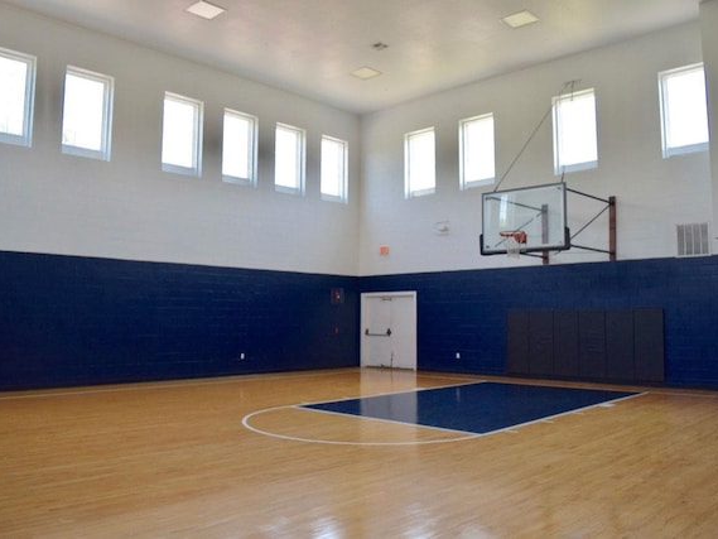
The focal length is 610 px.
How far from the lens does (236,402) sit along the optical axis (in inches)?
332

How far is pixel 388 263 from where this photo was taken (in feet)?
47.0

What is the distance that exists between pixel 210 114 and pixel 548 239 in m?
6.92

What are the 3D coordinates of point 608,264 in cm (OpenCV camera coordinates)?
(452, -9, 1096)

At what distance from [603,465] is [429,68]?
9.28m

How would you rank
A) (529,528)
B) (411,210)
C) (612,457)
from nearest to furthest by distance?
(529,528) → (612,457) → (411,210)

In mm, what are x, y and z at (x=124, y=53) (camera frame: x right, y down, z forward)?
(-4213, -3874, 10872)

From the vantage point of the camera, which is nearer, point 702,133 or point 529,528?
point 529,528

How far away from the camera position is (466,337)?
12787mm

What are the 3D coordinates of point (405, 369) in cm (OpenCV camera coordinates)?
(107, 228, 1382)

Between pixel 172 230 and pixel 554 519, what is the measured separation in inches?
376

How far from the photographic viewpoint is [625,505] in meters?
3.59

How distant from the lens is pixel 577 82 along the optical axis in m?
11.5

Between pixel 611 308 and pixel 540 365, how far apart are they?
68.0 inches

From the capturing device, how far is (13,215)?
9.52m

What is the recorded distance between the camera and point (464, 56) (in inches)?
452

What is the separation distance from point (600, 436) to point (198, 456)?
3.75 m

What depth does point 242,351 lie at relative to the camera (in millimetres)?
12315

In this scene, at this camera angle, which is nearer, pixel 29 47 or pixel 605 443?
pixel 605 443

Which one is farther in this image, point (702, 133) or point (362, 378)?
point (362, 378)

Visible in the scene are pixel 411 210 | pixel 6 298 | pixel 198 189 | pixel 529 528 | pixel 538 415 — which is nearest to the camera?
pixel 529 528

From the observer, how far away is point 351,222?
14789mm

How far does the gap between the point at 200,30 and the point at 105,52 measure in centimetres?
175
